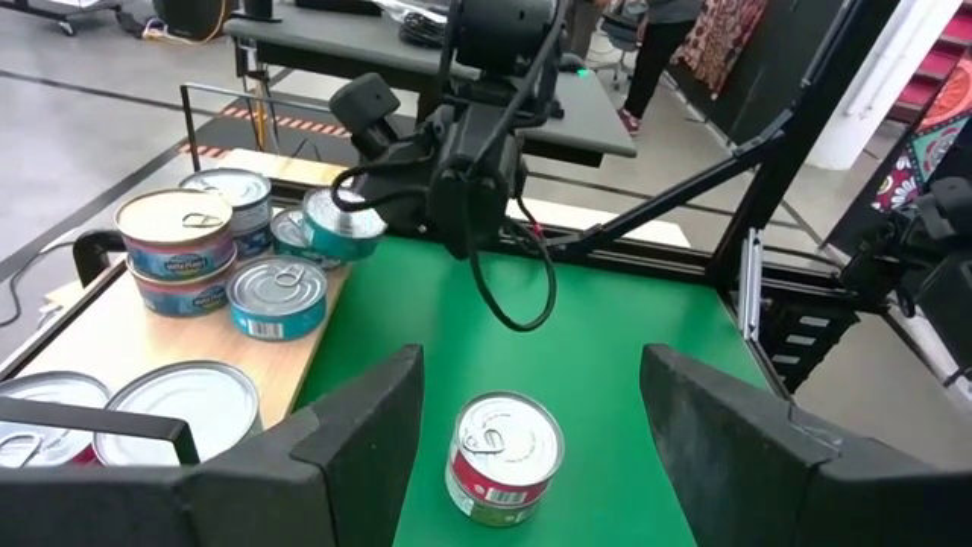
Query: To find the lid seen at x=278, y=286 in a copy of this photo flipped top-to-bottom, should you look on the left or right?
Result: Left
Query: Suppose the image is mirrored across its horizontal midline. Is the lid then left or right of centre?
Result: Left
